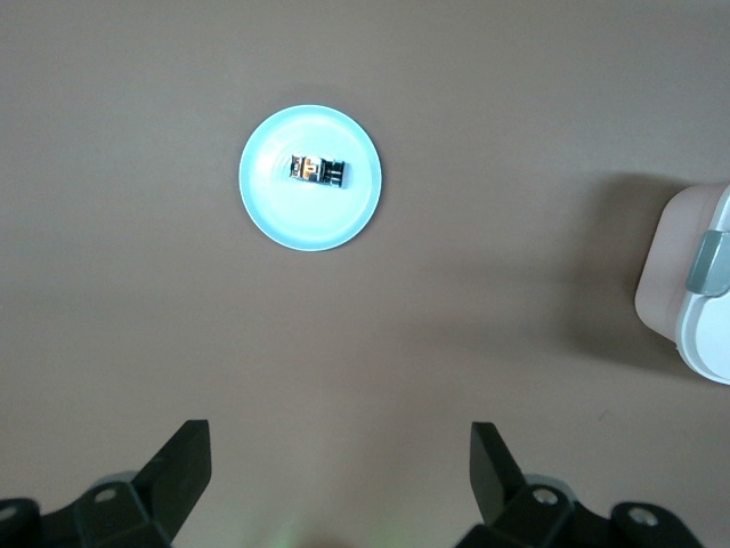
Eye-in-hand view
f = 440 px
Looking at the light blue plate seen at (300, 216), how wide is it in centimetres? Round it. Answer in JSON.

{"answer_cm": 19}

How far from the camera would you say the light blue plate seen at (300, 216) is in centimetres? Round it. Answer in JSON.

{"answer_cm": 59}

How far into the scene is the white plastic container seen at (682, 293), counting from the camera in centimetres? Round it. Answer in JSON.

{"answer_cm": 48}

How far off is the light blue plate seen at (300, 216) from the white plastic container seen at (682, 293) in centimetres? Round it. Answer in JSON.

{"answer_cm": 46}

